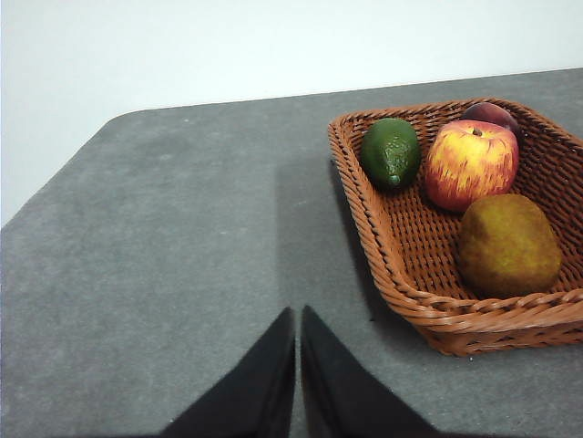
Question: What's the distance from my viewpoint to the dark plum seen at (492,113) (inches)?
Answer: 14.5 in

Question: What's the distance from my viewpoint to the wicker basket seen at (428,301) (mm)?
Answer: 201 mm

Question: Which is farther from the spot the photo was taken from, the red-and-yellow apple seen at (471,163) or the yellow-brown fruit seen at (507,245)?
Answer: the red-and-yellow apple

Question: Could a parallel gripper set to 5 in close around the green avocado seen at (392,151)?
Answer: yes

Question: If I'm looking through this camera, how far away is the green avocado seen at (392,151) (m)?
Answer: 0.360 m

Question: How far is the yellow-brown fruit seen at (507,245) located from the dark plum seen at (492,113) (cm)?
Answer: 17.2 cm

